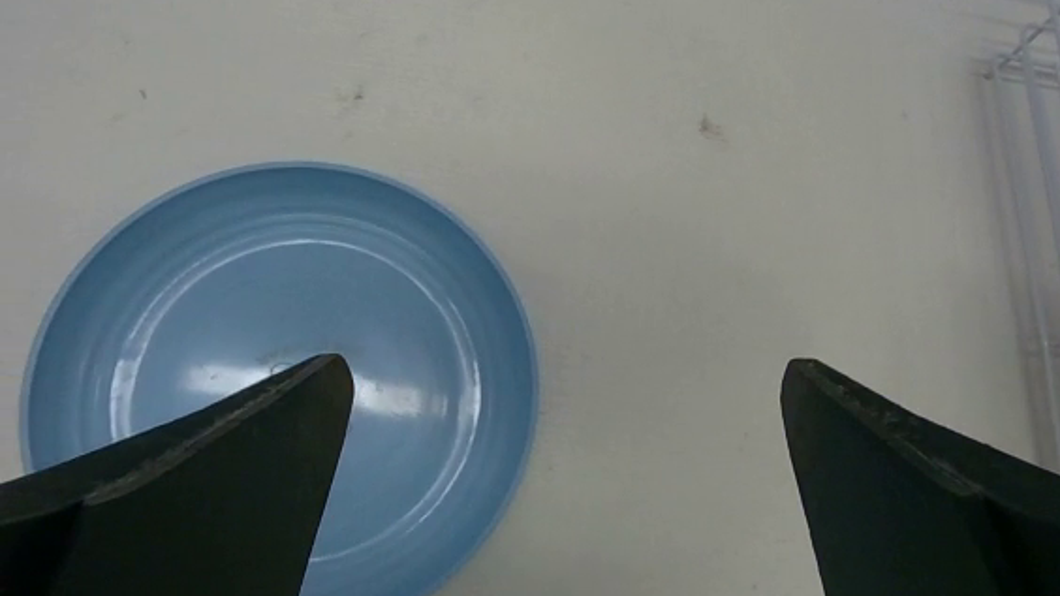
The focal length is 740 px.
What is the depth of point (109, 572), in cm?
7.7
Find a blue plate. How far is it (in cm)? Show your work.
Position in the image: (265, 266)
Edges: (98, 246), (499, 515)
Size in pixels = sqrt((499 - 98)^2 + (515 - 246)^2) = 483 px
Real size: about 19.8 cm
Depth = focal length * real size / size in pixels = 740 * 19.8 / 483 = 30.3 cm
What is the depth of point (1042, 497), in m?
0.077
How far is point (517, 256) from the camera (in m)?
0.367
